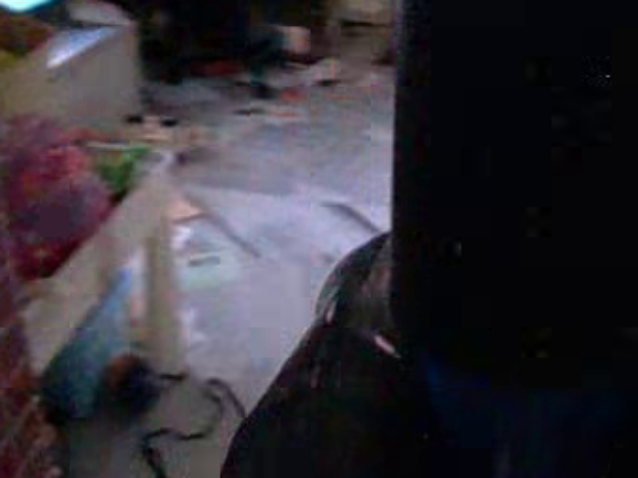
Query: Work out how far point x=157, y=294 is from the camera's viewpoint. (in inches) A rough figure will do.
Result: Approximately 46in.
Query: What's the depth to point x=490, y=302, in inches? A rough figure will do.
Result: Approximately 2in.
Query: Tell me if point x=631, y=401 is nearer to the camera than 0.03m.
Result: No.
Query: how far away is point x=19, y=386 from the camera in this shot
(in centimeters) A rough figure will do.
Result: Approximately 72cm.
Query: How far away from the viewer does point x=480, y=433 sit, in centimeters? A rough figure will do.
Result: Approximately 6cm.
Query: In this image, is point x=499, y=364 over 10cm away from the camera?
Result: No.
